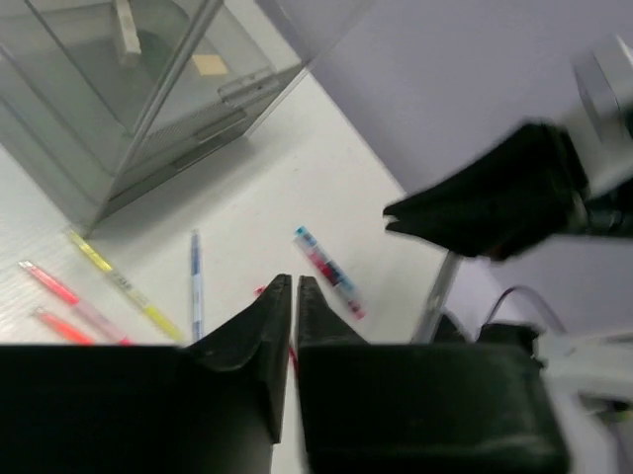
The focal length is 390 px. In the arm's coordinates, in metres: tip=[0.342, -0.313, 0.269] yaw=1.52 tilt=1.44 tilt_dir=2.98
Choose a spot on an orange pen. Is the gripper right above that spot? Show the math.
Orange pen: pixel (55, 323)
Spot straight below the gripper: (111, 377)
Offset right in the picture ≈ -0.053 m
Offset up in the picture ≈ 0.035 m
Picture right, in the arm's axes = (cos(yaw), sin(yaw)) = (cos(1.52), sin(1.52)) = (0.051, 0.999)
Picture up, in the arm's axes = (-sin(yaw), cos(yaw)) = (-0.999, 0.051)
Move = offset right × picture right + offset up × picture up = -0.053 × (0.051, 0.999) + 0.035 × (-0.999, 0.051) = (-0.038, -0.051) m
New position = tip + move = (0.342, -0.313) + (-0.038, -0.051) = (0.304, -0.364) m
Distance to move = √((-0.038)² + (-0.051)²) = 0.064 m
Lined up (within 0.02 m)? 0.064 ≥ 0.02, so no
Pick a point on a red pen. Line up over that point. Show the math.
Red pen: pixel (82, 306)
Spot straight below the gripper: (111, 377)
Offset right in the picture ≈ -0.038 m
Offset up in the picture ≈ 0.053 m
Picture right, in the arm's axes = (cos(yaw), sin(yaw)) = (cos(1.52), sin(1.52)) = (0.051, 0.999)
Picture up, in the arm's axes = (-sin(yaw), cos(yaw)) = (-0.999, 0.051)
Move = offset right × picture right + offset up × picture up = -0.038 × (0.051, 0.999) + 0.053 × (-0.999, 0.051) = (-0.055, -0.035) m
New position = tip + move = (0.342, -0.313) + (-0.055, -0.035) = (0.287, -0.348) m
Distance to move = √((-0.055)² + (-0.035)²) = 0.065 m
Already lined up (within 0.02 m)? 0.065 ≥ 0.02, so no
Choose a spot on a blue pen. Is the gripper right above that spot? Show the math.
Blue pen: pixel (196, 276)
Spot straight below the gripper: (111, 377)
Offset right in the picture ≈ 0.056 m
Offset up in the picture ≈ 0.106 m
Picture right, in the arm's axes = (cos(yaw), sin(yaw)) = (cos(1.52), sin(1.52)) = (0.051, 0.999)
Picture up, in the arm's axes = (-sin(yaw), cos(yaw)) = (-0.999, 0.051)
Move = offset right × picture right + offset up × picture up = 0.056 × (0.051, 0.999) + 0.106 × (-0.999, 0.051) = (-0.103, 0.061) m
New position = tip + move = (0.342, -0.313) + (-0.103, 0.061) = (0.239, -0.252) m
Distance to move = √((-0.103)² + 0.061²) = 0.120 m
Lined up (within 0.02 m)? 0.120 ≥ 0.02, so no
